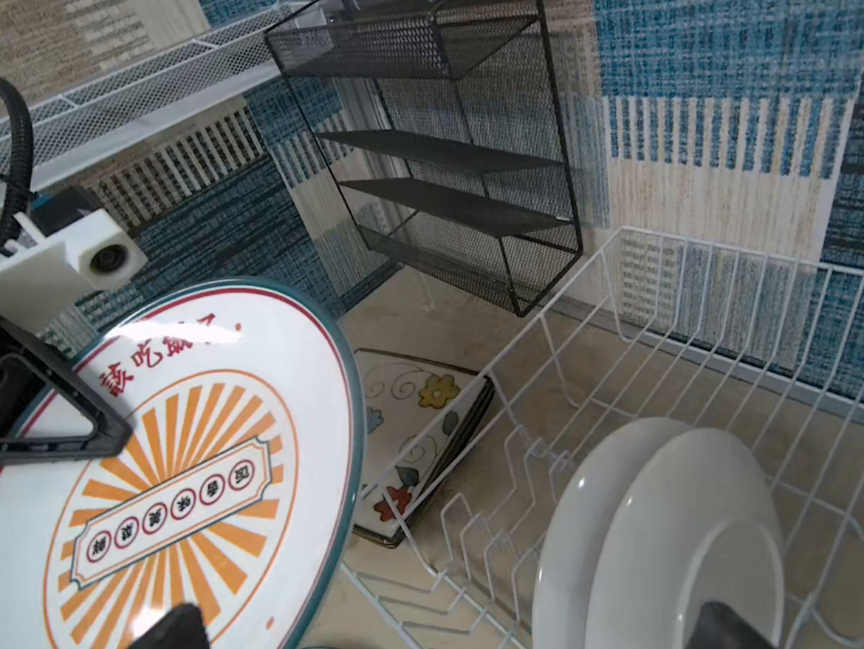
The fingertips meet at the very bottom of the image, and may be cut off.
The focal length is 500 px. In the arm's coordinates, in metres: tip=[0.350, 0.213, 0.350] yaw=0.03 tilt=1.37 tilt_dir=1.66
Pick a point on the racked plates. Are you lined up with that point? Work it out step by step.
Racked plates: pixel (668, 593)
Going straight down, the gripper lands: below the picture
Offset right in the picture ≈ 0.067 m
Offset up in the picture ≈ 0.088 m
Picture right, in the arm's axes = (cos(yaw), sin(yaw)) = (cos(0.03), sin(0.03)) = (1.000, 0.030)
Picture up, in the arm's axes = (-sin(yaw), cos(yaw)) = (-0.030, 1.000)
Move = offset right · picture right + offset up · picture up = 0.067 · (1.000, 0.030) + 0.088 · (-0.030, 1.000) = (0.064, 0.090) m
Goal = tip + move = (0.350, 0.213) + (0.064, 0.090) = (0.414, 0.303) m
Distance to move = √(0.064² + 0.090²) = 0.110 m
Lined up (within 0.02 m)? 0.110 ≥ 0.02, so no
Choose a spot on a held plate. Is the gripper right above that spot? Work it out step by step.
Held plate: pixel (179, 492)
Going straight down, the gripper lands: below the picture
Offset right in the picture ≈ -0.140 m
Offset up in the picture ≈ 0.094 m
Picture right, in the arm's axes = (cos(yaw), sin(yaw)) = (cos(0.03), sin(0.03)) = (1.000, 0.030)
Picture up, in the arm's axes = (-sin(yaw), cos(yaw)) = (-0.030, 1.000)
Move = offset right · picture right + offset up · picture up = -0.140 · (1.000, 0.030) + 0.094 · (-0.030, 1.000) = (-0.143, 0.090) m
Goal = tip + move = (0.350, 0.213) + (-0.143, 0.090) = (0.207, 0.303) m
Distance to move = √((-0.143)² + 0.090²) = 0.169 m
Lined up (within 0.02 m)? 0.169 ≥ 0.02, so no
